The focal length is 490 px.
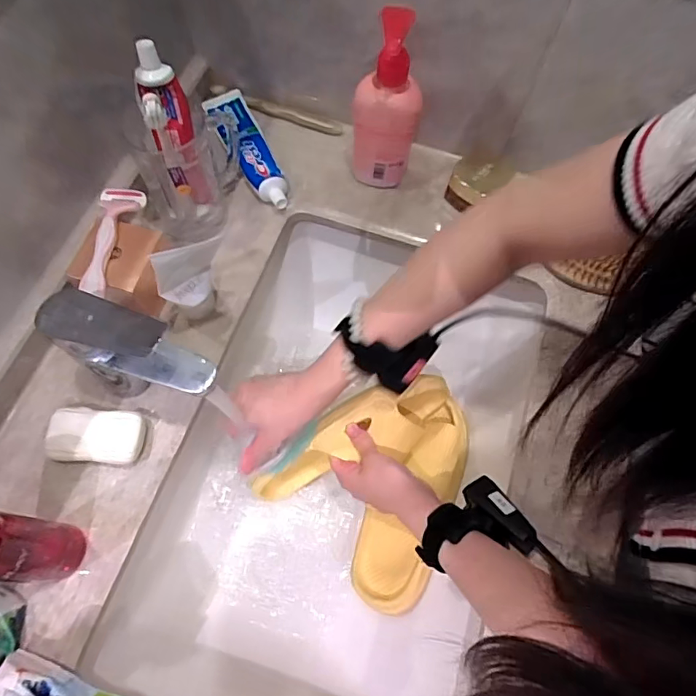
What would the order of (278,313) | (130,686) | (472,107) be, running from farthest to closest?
(278,313) → (472,107) → (130,686)

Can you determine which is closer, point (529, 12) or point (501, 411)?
point (529, 12)

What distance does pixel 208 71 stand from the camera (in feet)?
2.05

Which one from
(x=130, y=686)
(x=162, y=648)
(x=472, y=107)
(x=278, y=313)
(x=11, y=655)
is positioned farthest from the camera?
(x=278, y=313)

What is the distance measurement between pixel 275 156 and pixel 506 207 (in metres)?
0.36

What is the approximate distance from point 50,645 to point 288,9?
2.132ft

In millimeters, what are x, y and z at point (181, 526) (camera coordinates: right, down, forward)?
(-197, 212, 580)

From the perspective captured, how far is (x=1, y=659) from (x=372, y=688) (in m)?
0.33

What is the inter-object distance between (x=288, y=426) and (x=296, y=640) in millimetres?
260

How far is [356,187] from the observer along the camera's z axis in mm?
603

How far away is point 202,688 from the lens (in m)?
0.47

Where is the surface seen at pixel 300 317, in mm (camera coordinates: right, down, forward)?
(-65, -42, 682)

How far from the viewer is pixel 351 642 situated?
530mm

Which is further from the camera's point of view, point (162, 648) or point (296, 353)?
point (296, 353)

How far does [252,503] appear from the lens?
606 mm

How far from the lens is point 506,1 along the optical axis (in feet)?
1.48

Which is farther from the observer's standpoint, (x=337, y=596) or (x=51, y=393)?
(x=337, y=596)

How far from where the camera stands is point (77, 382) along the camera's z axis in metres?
0.48

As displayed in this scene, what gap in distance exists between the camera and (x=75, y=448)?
0.44 meters

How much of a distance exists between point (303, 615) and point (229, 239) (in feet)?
1.43

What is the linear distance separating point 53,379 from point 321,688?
1.359 ft

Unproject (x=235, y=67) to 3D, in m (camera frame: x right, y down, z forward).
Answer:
(-0.142, -0.354, 0.629)

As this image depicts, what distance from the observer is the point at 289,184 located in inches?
23.13
